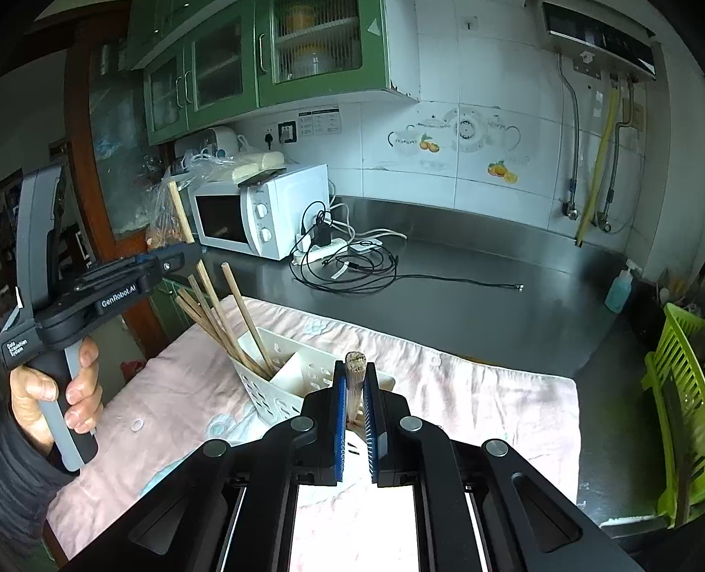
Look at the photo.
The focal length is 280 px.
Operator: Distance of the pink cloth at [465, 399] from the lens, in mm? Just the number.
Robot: 389
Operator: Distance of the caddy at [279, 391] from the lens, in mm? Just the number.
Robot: 266
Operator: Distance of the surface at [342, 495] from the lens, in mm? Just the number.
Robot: 276
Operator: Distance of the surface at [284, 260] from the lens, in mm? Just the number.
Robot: 852
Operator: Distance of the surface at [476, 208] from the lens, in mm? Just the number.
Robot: 836
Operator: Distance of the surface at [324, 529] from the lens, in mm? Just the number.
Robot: 235
